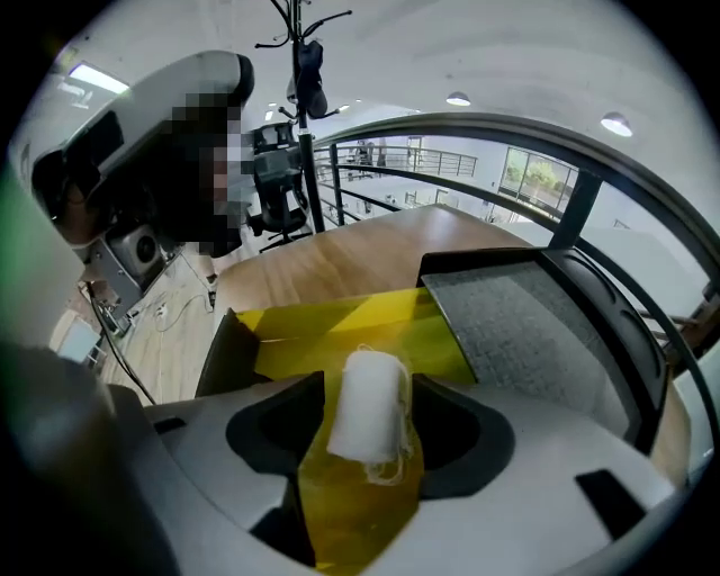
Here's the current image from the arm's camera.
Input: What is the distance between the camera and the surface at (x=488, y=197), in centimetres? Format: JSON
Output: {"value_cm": 47.9}
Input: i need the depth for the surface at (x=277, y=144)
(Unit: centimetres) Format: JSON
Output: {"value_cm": 106.0}
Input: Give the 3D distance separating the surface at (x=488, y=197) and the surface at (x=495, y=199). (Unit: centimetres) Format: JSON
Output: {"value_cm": 2.7}
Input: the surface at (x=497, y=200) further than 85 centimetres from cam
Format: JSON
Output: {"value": false}
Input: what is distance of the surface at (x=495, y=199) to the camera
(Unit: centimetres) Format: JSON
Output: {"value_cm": 46.0}
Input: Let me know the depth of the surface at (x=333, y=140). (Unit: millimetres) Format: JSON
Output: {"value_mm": 1036}
